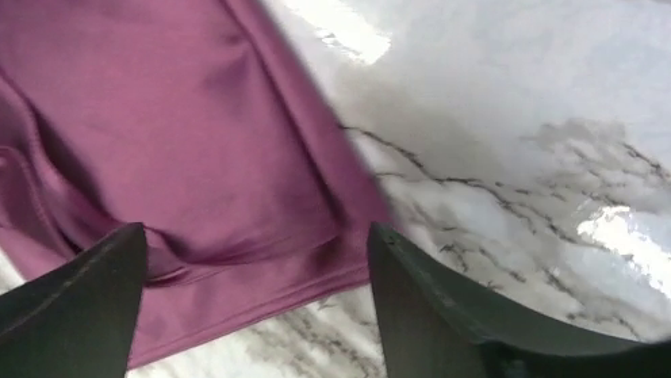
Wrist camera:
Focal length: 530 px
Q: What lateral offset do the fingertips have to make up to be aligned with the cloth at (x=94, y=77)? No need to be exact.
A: left 7 cm
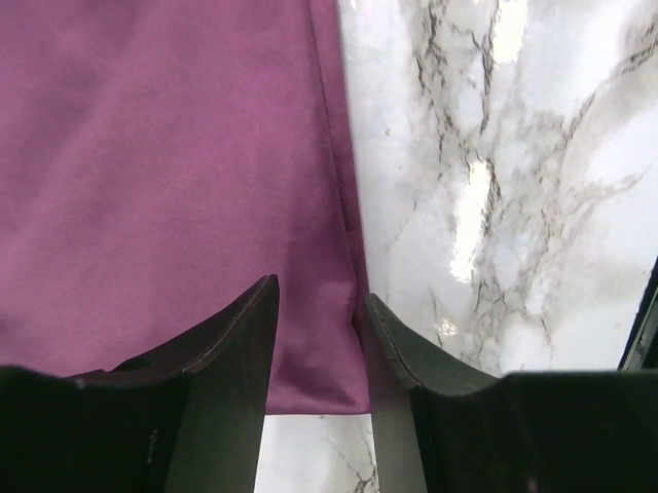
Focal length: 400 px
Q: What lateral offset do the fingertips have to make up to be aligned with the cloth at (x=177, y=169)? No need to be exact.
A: left 6 cm
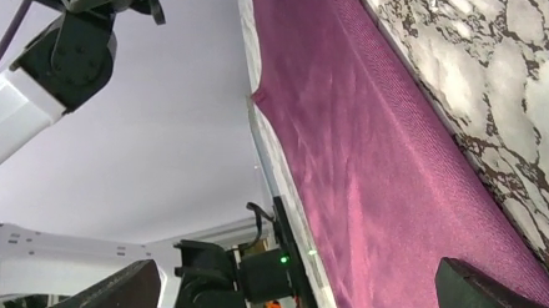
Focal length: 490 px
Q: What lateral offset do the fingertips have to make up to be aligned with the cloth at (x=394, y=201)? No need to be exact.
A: right 4 cm
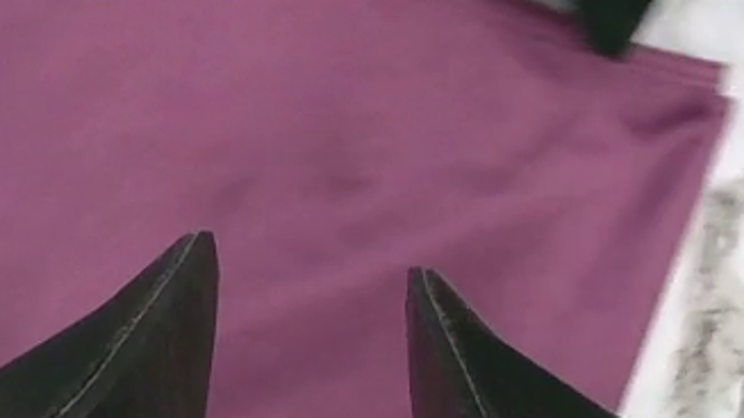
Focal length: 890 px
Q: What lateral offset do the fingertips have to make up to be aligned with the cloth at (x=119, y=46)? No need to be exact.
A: left 6 cm
